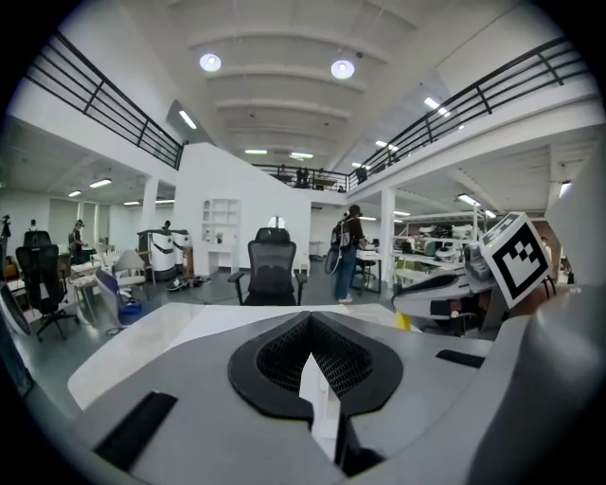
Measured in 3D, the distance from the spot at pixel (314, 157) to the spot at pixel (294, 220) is 5.31 m.
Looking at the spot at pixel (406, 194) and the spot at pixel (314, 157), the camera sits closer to the spot at pixel (406, 194).
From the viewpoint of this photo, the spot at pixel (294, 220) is 3.64 m away.
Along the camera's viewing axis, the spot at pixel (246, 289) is 2.36 m out.
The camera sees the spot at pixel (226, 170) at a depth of 3.15 m.
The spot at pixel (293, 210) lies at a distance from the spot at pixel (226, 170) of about 2.03 m.
